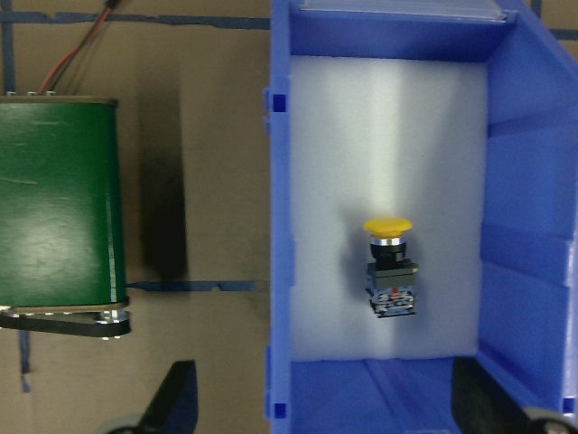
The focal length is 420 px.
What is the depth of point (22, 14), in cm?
36.2
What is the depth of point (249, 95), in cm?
37.7
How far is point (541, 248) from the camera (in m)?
0.305
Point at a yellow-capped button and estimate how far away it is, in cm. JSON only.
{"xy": [390, 226], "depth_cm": 34.9}
